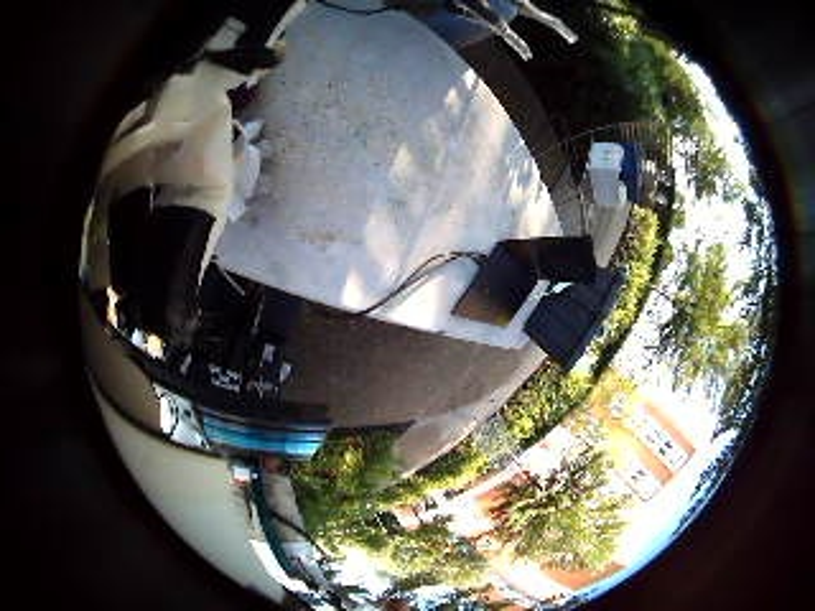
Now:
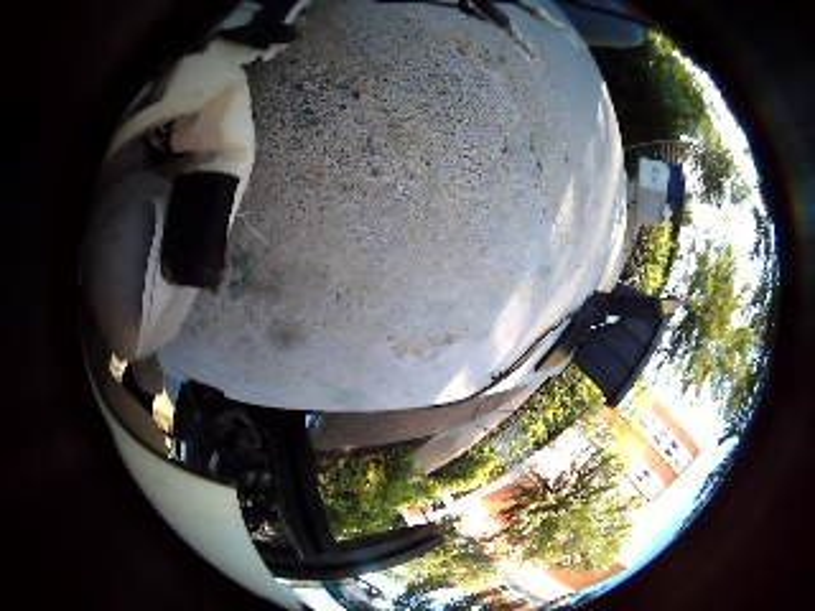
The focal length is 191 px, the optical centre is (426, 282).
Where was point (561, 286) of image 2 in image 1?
[431, 220]
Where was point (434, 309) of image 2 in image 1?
[315, 213]
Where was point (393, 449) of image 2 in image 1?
[373, 433]
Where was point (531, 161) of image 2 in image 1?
[358, 141]
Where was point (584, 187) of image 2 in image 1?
[426, 147]
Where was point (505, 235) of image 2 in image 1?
[349, 177]
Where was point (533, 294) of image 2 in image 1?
[394, 218]
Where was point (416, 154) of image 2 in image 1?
[299, 149]
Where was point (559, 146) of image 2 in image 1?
[384, 128]
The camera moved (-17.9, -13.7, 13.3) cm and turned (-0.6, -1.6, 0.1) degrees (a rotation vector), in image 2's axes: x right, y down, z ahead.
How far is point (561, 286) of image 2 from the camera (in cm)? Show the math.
Same point in image 1: (431, 220)
Lens distortion: too large to triangulate
Estimated depth ≈ 24.6 cm
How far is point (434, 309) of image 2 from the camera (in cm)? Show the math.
Same point in image 1: (315, 213)
Lens distortion: too large to triangulate
Estimated depth ≈ 14.6 cm
